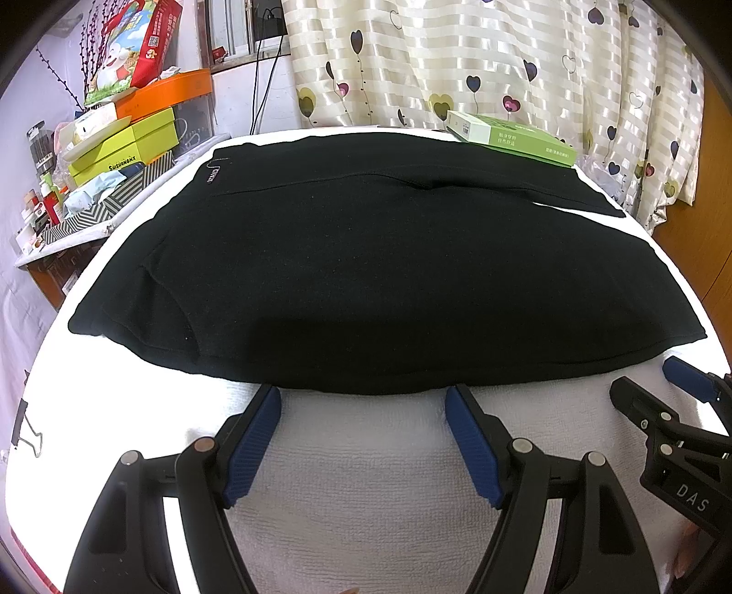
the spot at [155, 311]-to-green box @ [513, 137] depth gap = 22.6 cm
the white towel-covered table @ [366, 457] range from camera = 10.0 cm
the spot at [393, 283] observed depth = 14.7 cm
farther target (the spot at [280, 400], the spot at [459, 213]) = the spot at [459, 213]
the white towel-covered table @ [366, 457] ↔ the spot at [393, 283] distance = 8.8 cm
